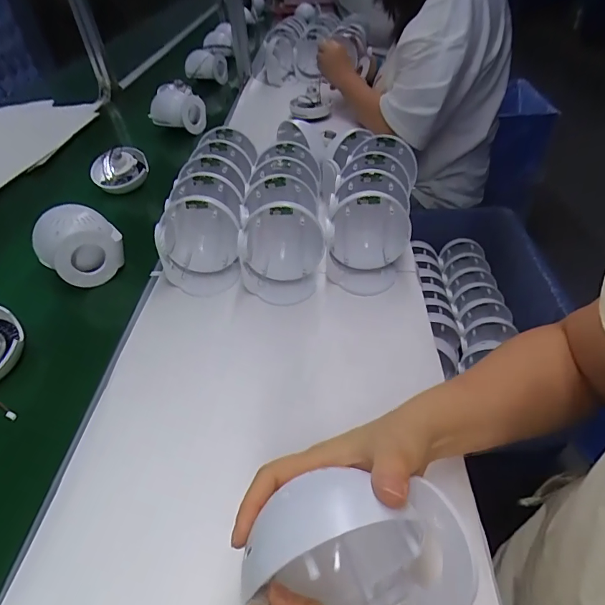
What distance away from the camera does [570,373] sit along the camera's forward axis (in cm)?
36.0

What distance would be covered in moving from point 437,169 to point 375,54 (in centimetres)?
87.1

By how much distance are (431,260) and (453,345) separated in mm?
240

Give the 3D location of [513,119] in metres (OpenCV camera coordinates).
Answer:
(0.607, -0.527, 1.193)

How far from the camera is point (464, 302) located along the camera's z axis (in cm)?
88.6

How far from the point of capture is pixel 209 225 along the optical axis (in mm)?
591

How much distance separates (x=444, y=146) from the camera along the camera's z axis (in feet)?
2.85

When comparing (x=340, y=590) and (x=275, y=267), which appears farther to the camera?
(x=275, y=267)

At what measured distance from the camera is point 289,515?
220 millimetres

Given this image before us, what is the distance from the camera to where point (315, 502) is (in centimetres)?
22.5

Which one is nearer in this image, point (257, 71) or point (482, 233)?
point (482, 233)

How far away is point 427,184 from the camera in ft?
3.23

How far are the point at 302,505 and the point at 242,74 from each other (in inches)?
49.68

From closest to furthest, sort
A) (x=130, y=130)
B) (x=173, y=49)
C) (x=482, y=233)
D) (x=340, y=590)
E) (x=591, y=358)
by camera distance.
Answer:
(x=340, y=590) < (x=591, y=358) < (x=482, y=233) < (x=173, y=49) < (x=130, y=130)

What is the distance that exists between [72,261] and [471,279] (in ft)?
2.49

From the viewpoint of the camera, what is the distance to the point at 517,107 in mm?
1237

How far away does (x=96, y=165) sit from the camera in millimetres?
770

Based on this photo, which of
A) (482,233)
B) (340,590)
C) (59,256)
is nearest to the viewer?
(340,590)

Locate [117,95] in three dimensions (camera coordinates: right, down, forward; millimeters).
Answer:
(-561, -626, 1255)

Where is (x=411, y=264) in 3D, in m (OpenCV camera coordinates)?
(0.154, -0.053, 0.589)

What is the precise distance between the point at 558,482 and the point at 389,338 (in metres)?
0.24

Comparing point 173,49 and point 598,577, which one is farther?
point 173,49

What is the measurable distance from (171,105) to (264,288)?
2.127 ft
